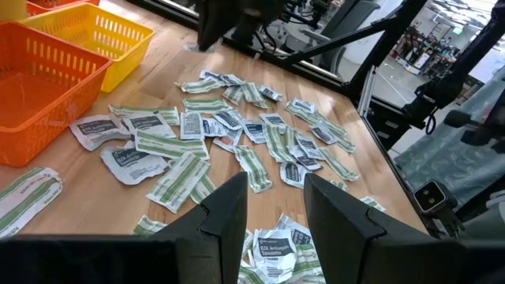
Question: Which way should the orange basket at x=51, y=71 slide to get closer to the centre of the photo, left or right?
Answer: right

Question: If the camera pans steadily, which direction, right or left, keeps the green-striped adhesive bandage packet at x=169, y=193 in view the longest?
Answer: left

